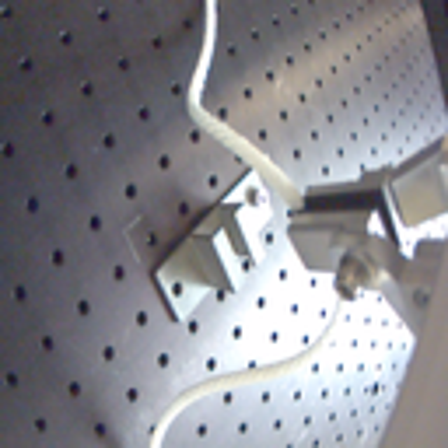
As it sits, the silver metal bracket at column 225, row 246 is 0.029 meters tall.
